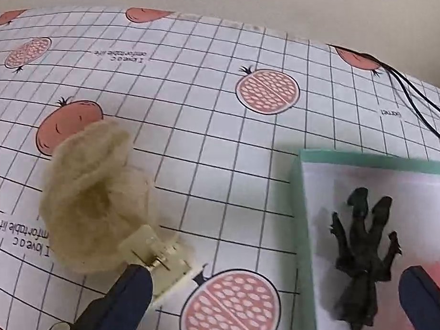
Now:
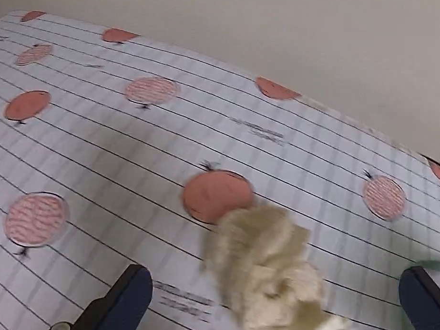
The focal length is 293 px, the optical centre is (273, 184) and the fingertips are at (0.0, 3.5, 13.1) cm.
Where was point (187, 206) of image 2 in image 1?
[39, 145]
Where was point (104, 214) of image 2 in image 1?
out of view
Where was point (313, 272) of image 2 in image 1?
[138, 180]
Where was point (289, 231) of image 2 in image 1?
[108, 138]
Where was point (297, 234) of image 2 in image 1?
[115, 140]
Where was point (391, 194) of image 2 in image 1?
[277, 86]
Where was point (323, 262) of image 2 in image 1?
[175, 172]
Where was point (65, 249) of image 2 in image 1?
out of view
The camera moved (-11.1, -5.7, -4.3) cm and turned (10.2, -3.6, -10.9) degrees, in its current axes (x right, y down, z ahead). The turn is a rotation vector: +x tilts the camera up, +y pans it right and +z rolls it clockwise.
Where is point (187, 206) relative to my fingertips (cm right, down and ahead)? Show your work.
In image 1: (39, 145)
Lens distortion: too large to triangulate
Depth by eye ~ 26.2 cm
Right of the camera ~ -8.0 cm
Down from the camera ~ 2.1 cm
From the fingertips = (right, down, depth) - fingertips = (-8.0, 2.1, 26.2) - (0.0, 3.5, 13.1) = (-8.0, -1.4, 13.1) cm
Between the fingers? no
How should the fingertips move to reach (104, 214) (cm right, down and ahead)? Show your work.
In image 1: out of view, so can't triangulate
Depth by eye ~ 23.1 cm
Right of the camera ~ -15.2 cm
Down from the camera ~ 2.7 cm
From the fingertips = (right, down, depth) - fingertips = (-15.2, 2.7, 23.1) - (0.0, 3.5, 13.1) = (-15.2, -0.8, 10.0) cm
Between the fingers? no
